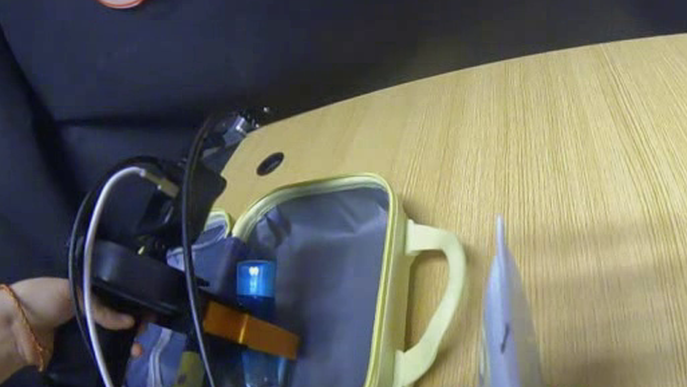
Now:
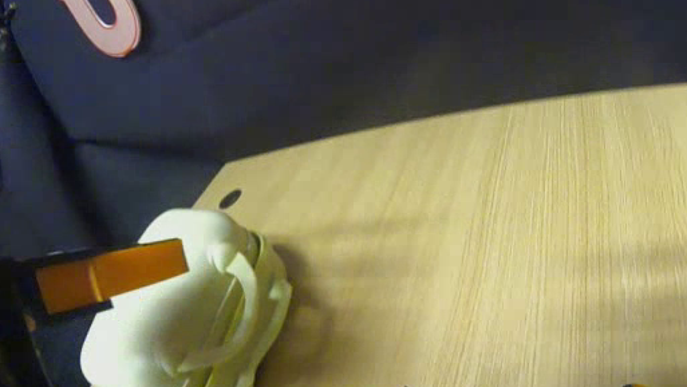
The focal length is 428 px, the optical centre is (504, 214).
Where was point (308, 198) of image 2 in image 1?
[388, 153]
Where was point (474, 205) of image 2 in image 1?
[622, 133]
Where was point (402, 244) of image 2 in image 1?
[557, 177]
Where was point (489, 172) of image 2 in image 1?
[619, 103]
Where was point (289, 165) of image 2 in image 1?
[348, 120]
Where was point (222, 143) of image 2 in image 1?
[253, 101]
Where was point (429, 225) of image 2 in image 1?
[580, 156]
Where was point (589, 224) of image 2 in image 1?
out of view
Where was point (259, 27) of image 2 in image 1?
out of view
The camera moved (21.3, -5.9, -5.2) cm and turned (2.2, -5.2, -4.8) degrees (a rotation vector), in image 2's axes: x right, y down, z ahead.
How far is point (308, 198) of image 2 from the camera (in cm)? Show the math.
In image 1: (388, 153)
Lens distortion: too large to triangulate
Depth ≈ 60.7 cm
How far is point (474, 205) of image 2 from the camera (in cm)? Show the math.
In image 1: (622, 133)
Lens distortion: too large to triangulate
Depth ≈ 49.7 cm
